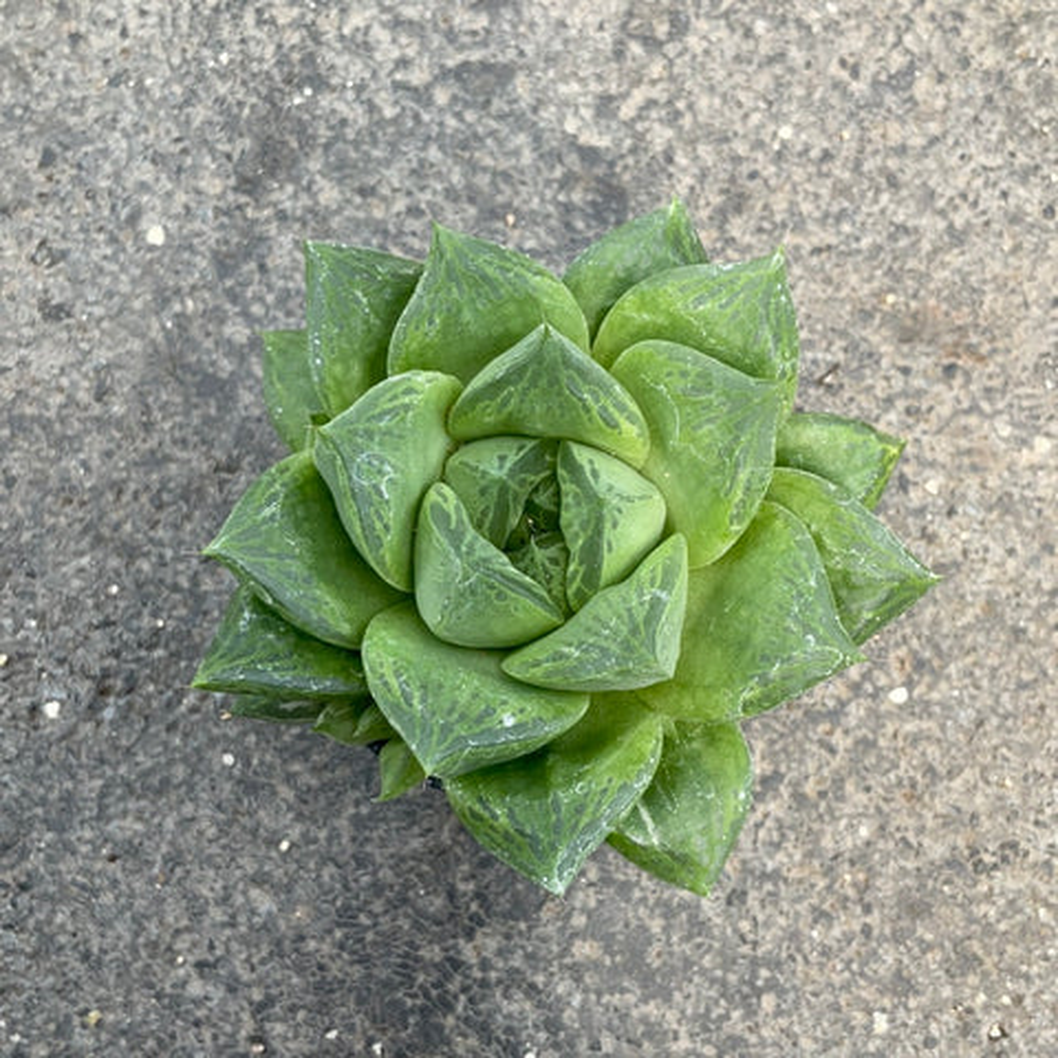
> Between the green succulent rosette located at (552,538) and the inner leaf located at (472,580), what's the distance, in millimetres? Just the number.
19
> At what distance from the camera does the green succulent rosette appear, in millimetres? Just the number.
240
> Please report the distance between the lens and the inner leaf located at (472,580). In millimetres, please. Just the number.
224
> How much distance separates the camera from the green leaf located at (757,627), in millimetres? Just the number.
235
